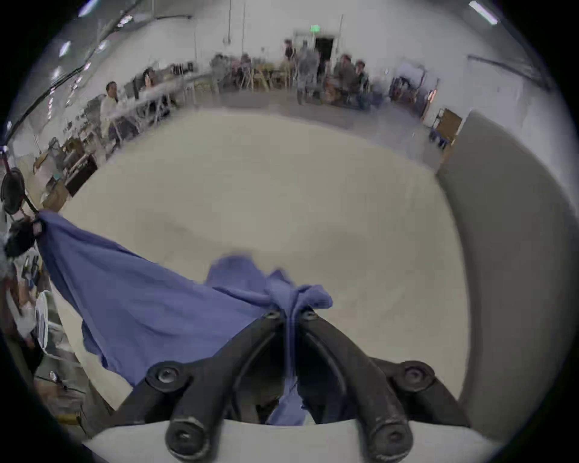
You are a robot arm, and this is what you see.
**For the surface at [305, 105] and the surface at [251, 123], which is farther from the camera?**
The surface at [305, 105]

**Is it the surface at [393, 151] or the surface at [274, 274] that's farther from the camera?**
The surface at [393, 151]

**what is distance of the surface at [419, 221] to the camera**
About 20.7 in

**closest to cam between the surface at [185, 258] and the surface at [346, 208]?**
The surface at [185, 258]

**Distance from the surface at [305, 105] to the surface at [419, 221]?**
About 136.1 in

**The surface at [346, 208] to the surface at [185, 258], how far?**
About 19.0 in

